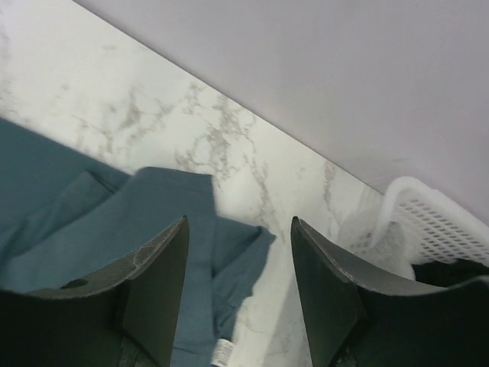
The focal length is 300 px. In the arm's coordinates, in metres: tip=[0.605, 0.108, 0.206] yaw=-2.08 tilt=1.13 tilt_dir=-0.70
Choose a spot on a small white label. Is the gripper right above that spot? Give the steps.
Small white label: at (221, 352)
Going straight down, the gripper lands at: (175, 241)
Offset right in the picture: about 0.055 m
Offset up in the picture: about -0.116 m
Picture right, in the arm's axes = (cos(yaw), sin(yaw)) = (cos(-2.08), sin(-2.08)) = (-0.487, -0.873)
Picture up, in the arm's axes = (-sin(yaw), cos(yaw)) = (0.873, -0.487)
Move = offset right * picture right + offset up * picture up = 0.055 * (-0.487, -0.873) + (-0.116) * (0.873, -0.487) = (-0.128, 0.008) m
New position = tip + move = (0.605, 0.108) + (-0.128, 0.008) = (0.477, 0.116) m
Length of the move = sqrt((-0.128)^2 + 0.008^2) = 0.128 m
Lined up (within 0.02 m)? 0.128 >= 0.02, so no
